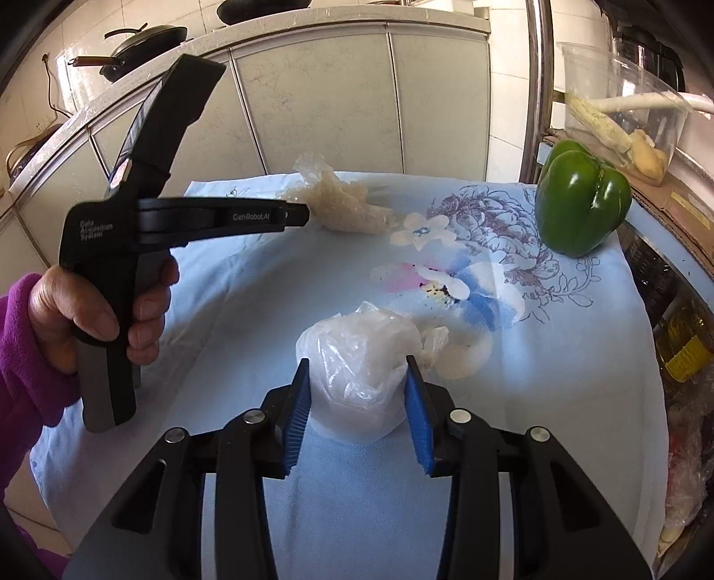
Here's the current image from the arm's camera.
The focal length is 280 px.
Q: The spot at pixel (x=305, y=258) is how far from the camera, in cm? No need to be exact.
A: Around 21 cm.
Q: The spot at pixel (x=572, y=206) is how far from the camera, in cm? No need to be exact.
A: Around 14 cm.
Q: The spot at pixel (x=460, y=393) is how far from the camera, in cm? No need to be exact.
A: Around 13 cm.
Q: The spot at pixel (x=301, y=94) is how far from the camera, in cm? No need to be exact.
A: Around 52 cm.
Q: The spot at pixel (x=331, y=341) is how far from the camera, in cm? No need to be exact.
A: Around 11 cm.
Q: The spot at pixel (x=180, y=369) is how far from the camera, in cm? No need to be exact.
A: Around 15 cm.
